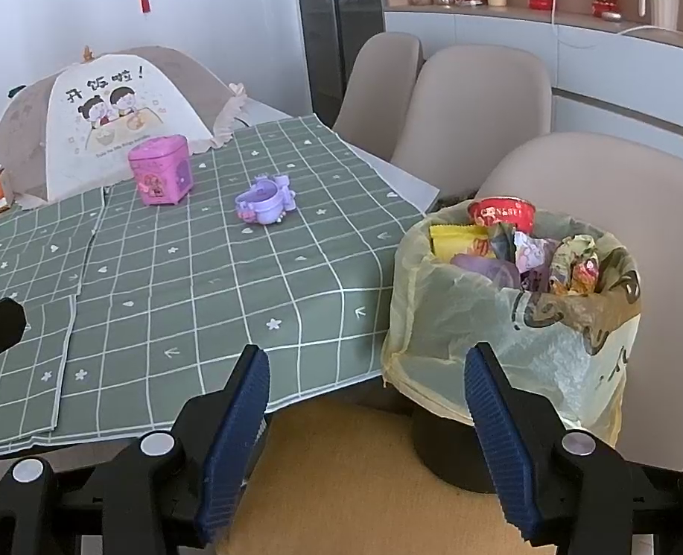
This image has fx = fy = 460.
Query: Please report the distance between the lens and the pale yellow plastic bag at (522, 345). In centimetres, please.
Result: about 33.2cm
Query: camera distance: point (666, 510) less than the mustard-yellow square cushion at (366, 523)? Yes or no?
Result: yes
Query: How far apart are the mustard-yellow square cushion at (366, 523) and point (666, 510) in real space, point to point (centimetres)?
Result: about 46.2cm
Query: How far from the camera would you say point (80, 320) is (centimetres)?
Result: about 45.4cm
